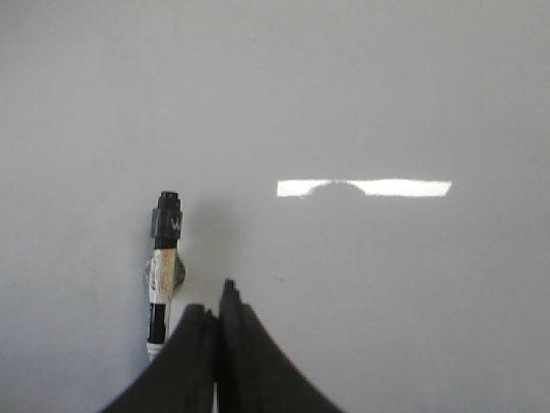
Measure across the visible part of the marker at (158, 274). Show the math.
True size ~ 1.8 cm
Edges: (149, 274), (173, 276)
Size in the image = sqrt((173 - 149)**2 + (276 - 274)**2) = 24 px
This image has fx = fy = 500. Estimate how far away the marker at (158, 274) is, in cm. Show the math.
Distance = focal length * true size / size in the image = 500 * 1.8 / 24 = 37.5 cm
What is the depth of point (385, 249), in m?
0.374
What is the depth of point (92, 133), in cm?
38.7
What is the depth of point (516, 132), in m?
0.371
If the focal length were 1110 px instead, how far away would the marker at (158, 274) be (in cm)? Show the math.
Distance = focal length * true size / size in the image = 1110 * 1.8 / 24 = 83.2 cm
